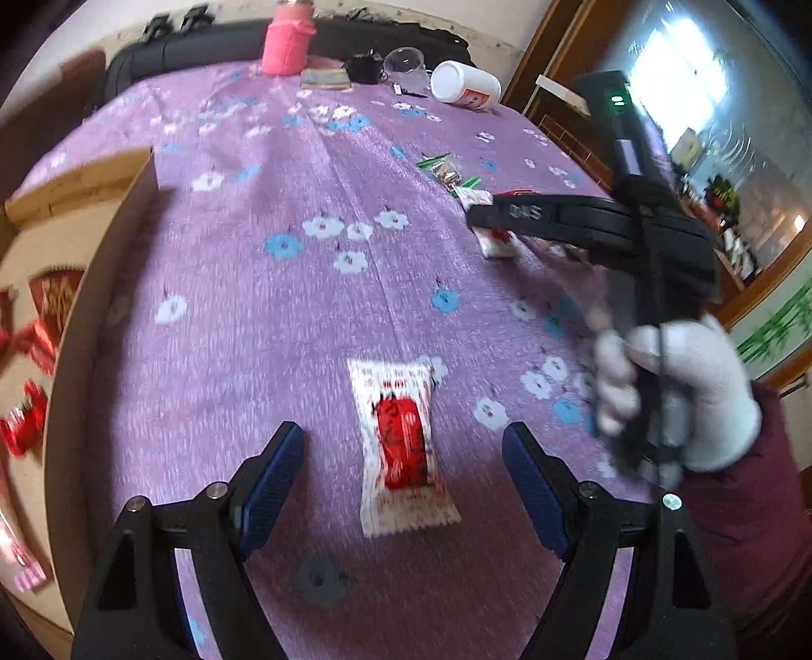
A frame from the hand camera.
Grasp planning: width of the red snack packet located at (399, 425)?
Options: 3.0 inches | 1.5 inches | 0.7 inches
0.7 inches
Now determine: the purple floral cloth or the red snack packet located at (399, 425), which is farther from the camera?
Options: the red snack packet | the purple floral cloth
the purple floral cloth
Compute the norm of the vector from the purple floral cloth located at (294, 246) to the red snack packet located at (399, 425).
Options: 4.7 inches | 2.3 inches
4.7 inches
